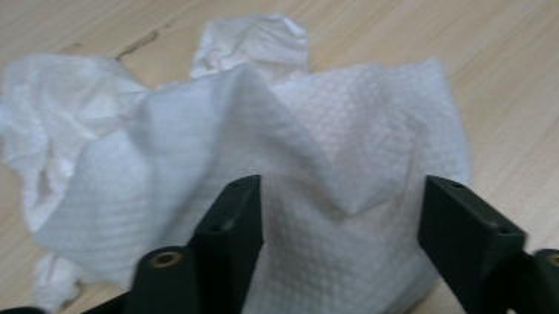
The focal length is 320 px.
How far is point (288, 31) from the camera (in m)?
0.139
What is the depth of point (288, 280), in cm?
10.3
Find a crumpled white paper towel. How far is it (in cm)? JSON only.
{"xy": [184, 141], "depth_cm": 9.8}
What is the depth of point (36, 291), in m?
0.111
